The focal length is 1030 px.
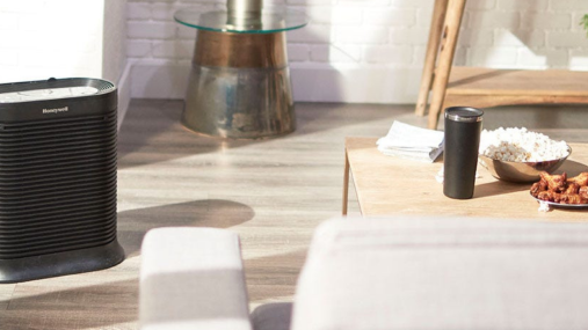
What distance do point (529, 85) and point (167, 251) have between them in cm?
309

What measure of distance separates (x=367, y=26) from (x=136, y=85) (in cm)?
106

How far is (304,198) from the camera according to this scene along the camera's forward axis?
3.38 m

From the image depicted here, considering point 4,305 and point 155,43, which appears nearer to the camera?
point 4,305

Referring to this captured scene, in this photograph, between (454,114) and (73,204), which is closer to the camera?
(454,114)

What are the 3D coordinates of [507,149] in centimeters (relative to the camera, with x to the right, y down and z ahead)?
(50, -4, 237)

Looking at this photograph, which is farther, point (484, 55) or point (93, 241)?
point (484, 55)

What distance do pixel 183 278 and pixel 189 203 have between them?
2.05 meters

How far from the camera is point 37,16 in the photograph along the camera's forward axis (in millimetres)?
3554

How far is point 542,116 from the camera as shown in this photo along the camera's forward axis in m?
4.48

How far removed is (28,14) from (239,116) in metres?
0.88

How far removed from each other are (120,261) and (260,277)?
1.27 feet

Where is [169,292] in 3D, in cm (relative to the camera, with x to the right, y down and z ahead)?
(-15, 15, 122)

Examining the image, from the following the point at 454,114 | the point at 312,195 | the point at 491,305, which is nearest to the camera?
the point at 491,305

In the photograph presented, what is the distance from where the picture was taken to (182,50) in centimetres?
461

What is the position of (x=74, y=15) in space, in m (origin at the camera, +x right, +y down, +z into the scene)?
(-0.75, -0.51, 3.57)

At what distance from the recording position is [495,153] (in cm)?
236

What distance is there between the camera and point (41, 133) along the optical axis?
2.58 metres

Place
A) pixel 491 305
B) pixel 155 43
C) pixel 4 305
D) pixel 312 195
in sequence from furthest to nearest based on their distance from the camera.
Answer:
pixel 155 43
pixel 312 195
pixel 4 305
pixel 491 305

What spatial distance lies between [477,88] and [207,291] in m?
3.04

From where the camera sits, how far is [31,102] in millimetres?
2552

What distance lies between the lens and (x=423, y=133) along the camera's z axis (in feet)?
8.64

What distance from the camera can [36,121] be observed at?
2567 mm
